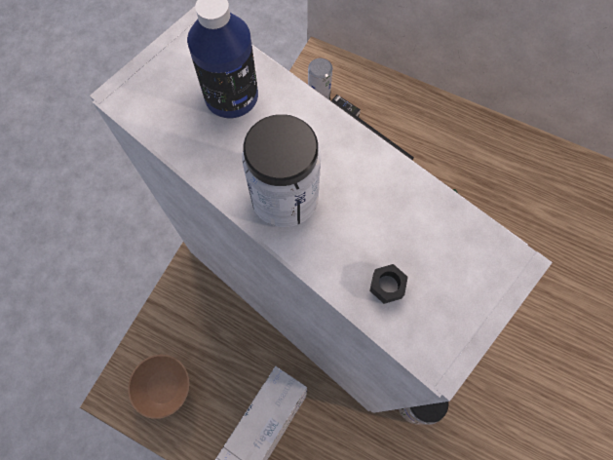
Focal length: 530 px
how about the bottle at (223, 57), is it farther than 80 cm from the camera no
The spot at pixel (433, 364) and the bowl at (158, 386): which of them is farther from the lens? the bowl at (158, 386)
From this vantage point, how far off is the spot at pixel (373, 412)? 102.6 cm
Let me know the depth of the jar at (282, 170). 44.9 cm
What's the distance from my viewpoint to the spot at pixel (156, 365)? 105.1 cm
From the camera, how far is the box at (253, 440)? 75.0 cm
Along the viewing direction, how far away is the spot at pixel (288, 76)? 61.5 cm
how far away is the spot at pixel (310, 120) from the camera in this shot 59.6 cm
